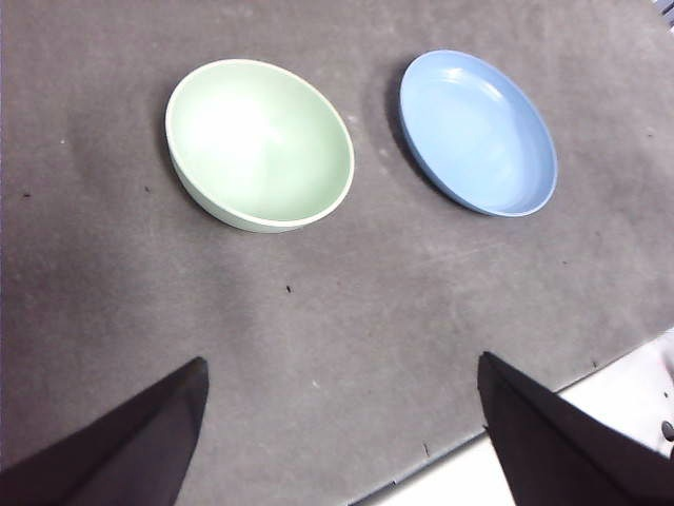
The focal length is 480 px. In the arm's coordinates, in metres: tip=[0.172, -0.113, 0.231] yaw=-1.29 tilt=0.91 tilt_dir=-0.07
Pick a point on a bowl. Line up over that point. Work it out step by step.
Bowl: pixel (258, 143)
Spot straight below the gripper: (208, 450)
Error right in the image ≈ 0.008 m
Error up in the image ≈ 0.231 m
Image right, in the arm's axes = (cos(yaw), sin(yaw)) = (cos(-1.29), sin(-1.29)) = (0.277, -0.961)
Image up, in the arm's axes = (-sin(yaw), cos(yaw)) = (0.961, 0.277)
Move = error right * image right + error up * image up = 0.008 * (0.277, -0.961) + 0.231 * (0.961, 0.277) = (0.224, 0.056) m
Goal = tip + move = (0.172, -0.113) + (0.224, 0.056) = (0.396, -0.057) m
Length of the move = sqrt(0.224^2 + 0.056^2) = 0.231 m
Already lined up (within 0.02 m)? 0.231 >= 0.02, so no
